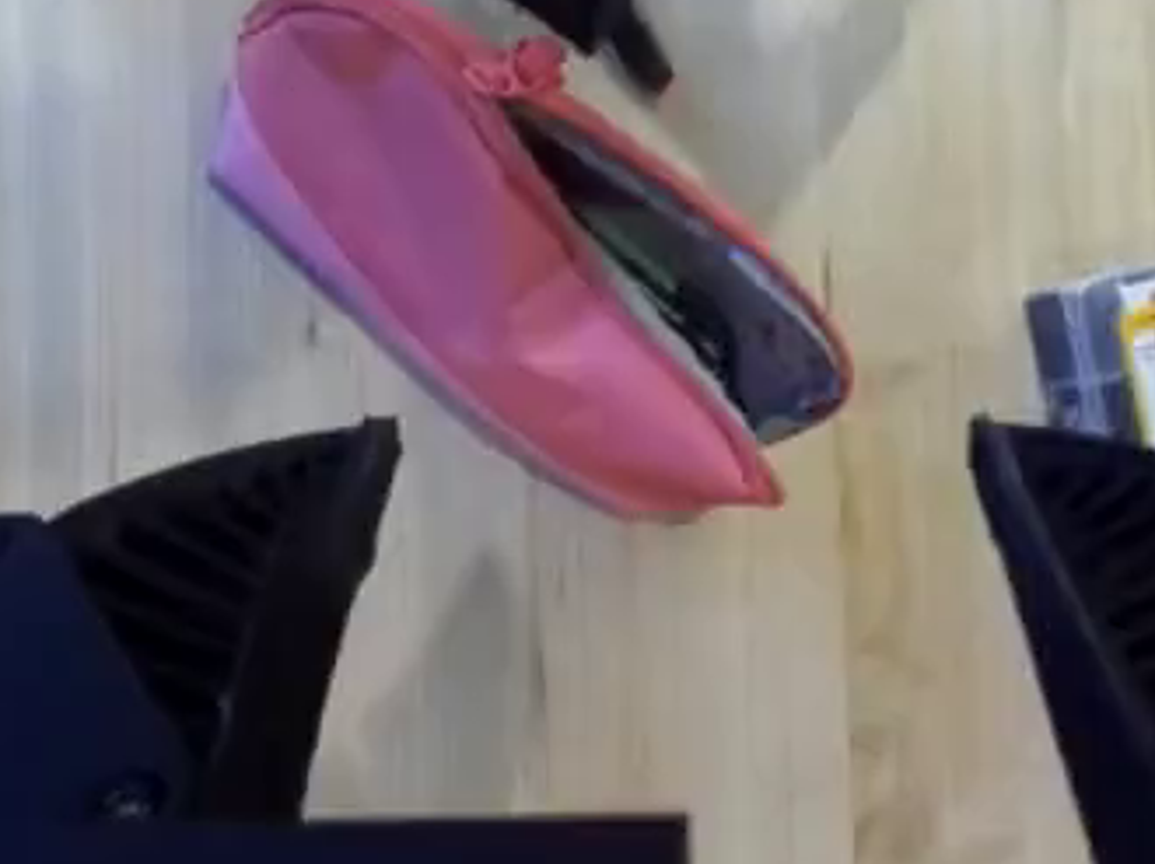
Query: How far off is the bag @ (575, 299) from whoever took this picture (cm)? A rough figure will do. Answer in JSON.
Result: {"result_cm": 40}
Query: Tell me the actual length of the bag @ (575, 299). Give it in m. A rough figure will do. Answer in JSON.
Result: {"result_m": 0.23}
